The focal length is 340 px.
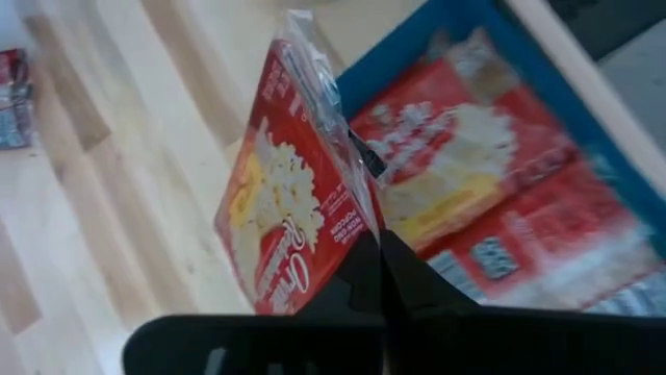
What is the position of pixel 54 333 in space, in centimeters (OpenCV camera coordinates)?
(-27.5, 14.3, 33.0)

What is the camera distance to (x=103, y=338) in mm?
315

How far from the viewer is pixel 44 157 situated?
1.176ft

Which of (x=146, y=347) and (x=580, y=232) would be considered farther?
(x=580, y=232)

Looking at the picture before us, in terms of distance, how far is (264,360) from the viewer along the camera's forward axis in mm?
35

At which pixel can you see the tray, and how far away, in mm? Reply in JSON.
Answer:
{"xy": [541, 84], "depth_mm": 206}

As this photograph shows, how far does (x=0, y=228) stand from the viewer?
36.1cm

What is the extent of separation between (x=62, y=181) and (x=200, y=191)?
16.8 cm

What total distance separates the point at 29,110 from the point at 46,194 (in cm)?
9.6

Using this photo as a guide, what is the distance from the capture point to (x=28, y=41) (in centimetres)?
37.4

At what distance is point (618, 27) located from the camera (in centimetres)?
46.8

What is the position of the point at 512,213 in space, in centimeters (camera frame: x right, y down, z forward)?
(10.3, 1.4, 19.3)

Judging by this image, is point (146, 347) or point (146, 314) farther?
point (146, 314)

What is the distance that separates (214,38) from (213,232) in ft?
0.61

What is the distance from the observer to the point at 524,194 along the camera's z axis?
0.631 feet

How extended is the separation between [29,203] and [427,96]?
417mm

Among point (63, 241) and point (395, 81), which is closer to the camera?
point (395, 81)

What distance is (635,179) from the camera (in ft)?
0.63
